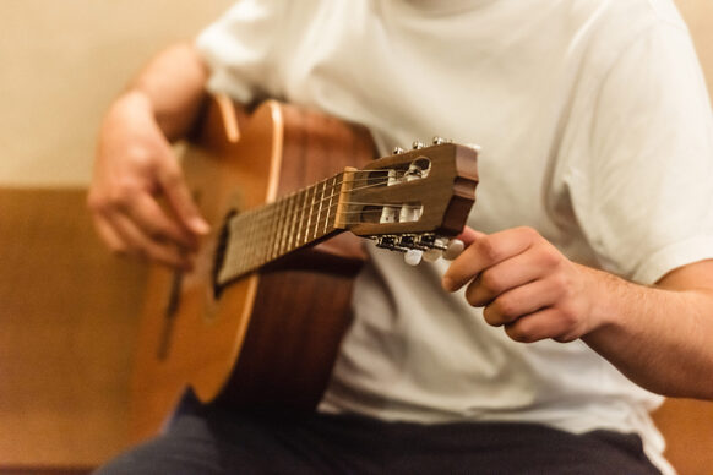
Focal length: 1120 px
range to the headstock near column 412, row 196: 1.29 m
